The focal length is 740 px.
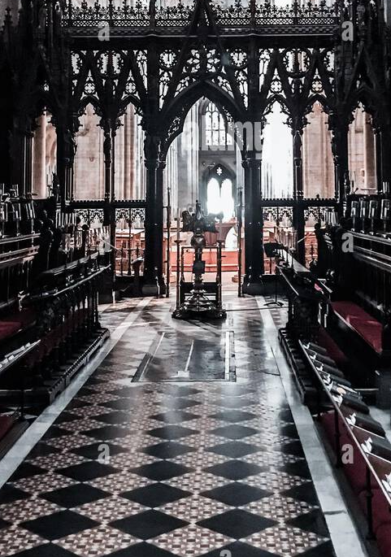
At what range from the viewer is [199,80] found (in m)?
13.8

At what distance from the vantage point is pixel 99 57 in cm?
1385

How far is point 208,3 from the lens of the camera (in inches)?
534

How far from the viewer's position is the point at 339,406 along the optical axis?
11.1 feet

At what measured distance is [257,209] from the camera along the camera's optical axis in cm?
1417

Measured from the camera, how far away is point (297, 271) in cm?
844

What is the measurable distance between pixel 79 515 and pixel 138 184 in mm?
24487

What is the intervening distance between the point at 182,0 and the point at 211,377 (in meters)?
48.8

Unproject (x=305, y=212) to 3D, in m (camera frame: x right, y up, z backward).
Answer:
(2.22, 1.33, -14.94)

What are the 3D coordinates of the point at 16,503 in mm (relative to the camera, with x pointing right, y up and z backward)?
(-943, -1176, -4194)

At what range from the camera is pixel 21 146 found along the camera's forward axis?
43.1 ft

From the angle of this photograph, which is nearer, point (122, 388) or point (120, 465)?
point (120, 465)

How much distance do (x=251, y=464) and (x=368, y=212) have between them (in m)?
6.90

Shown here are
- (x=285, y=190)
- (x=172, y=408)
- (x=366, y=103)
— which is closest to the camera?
(x=172, y=408)

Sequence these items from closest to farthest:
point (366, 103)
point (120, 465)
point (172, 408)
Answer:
point (120, 465) < point (172, 408) < point (366, 103)

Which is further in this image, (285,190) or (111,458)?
(285,190)

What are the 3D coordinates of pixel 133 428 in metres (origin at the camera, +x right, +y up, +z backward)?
(-0.44, -1.06, -5.58)

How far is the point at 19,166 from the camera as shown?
1319 cm

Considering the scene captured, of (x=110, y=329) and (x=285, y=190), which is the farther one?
(x=285, y=190)

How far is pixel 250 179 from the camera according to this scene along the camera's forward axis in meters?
14.3

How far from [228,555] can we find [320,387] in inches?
83.7

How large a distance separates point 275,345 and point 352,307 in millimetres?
1017

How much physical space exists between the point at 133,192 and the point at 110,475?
21.7 m
